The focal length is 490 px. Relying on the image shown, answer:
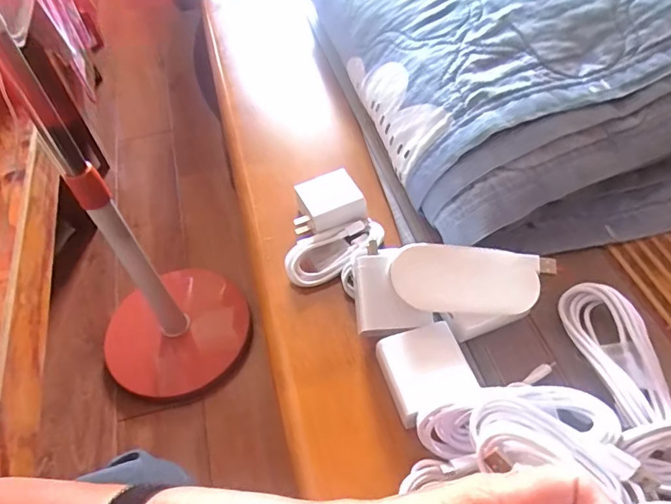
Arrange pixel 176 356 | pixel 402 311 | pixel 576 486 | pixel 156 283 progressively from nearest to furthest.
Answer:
1. pixel 576 486
2. pixel 402 311
3. pixel 156 283
4. pixel 176 356

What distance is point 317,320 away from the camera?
0.395 m

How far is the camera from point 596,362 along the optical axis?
1.113ft

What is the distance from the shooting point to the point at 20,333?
0.699 metres

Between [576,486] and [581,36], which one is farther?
[581,36]

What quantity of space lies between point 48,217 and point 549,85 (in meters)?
0.804

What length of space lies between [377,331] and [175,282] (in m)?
0.884

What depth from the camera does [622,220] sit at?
0.440m

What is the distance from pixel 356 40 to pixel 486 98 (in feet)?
0.646

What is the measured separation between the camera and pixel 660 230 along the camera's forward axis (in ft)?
1.441

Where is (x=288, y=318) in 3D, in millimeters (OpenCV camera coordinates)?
(-38, 54, 397)

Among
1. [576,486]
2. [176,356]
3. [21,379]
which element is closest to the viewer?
[576,486]

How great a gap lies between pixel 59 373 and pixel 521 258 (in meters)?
0.871

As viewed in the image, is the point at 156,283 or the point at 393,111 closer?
the point at 393,111

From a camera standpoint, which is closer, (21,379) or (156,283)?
(21,379)

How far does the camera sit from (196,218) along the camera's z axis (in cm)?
137.1

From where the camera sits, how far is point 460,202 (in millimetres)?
400

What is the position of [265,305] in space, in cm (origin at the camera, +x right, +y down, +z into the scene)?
(-5.8, 4.4, 40.5)

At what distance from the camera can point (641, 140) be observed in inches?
16.98

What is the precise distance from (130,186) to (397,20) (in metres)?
1.013

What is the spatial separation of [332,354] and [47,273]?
2.057 ft

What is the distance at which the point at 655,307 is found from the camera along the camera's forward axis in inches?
15.39

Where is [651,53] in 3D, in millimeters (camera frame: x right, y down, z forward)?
(291, -183, 451)
